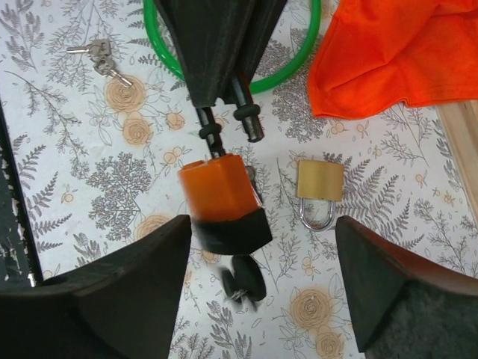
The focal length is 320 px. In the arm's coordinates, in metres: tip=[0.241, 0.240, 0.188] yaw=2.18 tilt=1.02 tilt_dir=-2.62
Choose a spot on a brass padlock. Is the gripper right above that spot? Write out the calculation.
Brass padlock: at (320, 173)
Spot straight below the gripper: (263, 222)
Offset right in the image ≈ 0.082 m
Offset up in the image ≈ 0.053 m
Image right, in the arm's axes = (cos(yaw), sin(yaw)) = (cos(2.18), sin(2.18)) = (-0.572, 0.820)
Image up, in the arm's axes = (-sin(yaw), cos(yaw)) = (-0.820, -0.572)
Move = offset right × image right + offset up × image up = 0.082 × (-0.572, 0.820) + 0.053 × (-0.820, -0.572) = (-0.090, 0.037) m
Target = tip + move = (0.241, 0.240) + (-0.090, 0.037) = (0.151, 0.277) m
Distance to move = √((-0.090)² + 0.037²) = 0.097 m
Lined up (within 0.02 m)? 0.097 ≥ 0.02, so no
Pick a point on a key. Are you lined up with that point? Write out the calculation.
Key: at (98, 48)
Spot straight below the gripper: (263, 222)
Offset right in the image ≈ -0.145 m
Offset up in the image ≈ 0.180 m
Image right, in the arm's axes = (cos(yaw), sin(yaw)) = (cos(2.18), sin(2.18)) = (-0.572, 0.820)
Image up, in the arm's axes = (-sin(yaw), cos(yaw)) = (-0.820, -0.572)
Move = offset right × image right + offset up × image up = -0.145 × (-0.572, 0.820) + 0.180 × (-0.820, -0.572) = (-0.065, -0.222) m
Target = tip + move = (0.241, 0.240) + (-0.065, -0.222) = (0.176, 0.018) m
Distance to move = √((-0.065)² + (-0.222)²) = 0.231 m
Lined up (within 0.02 m)? 0.231 ≥ 0.02, so no
